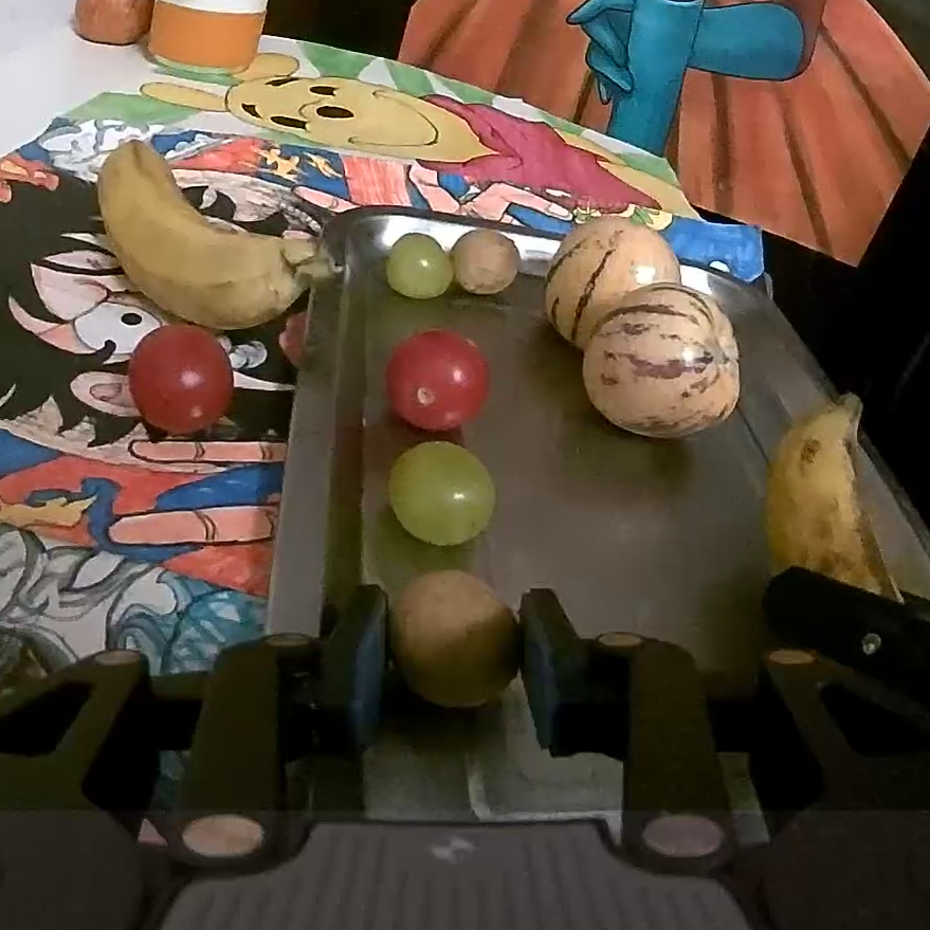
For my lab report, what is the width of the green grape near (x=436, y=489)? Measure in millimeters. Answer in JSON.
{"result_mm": 26}
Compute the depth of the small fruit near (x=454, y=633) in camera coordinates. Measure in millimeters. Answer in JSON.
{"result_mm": 142}
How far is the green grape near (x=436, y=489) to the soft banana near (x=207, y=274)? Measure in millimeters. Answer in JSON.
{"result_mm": 95}
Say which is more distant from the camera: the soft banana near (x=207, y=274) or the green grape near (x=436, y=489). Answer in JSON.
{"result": "soft banana"}
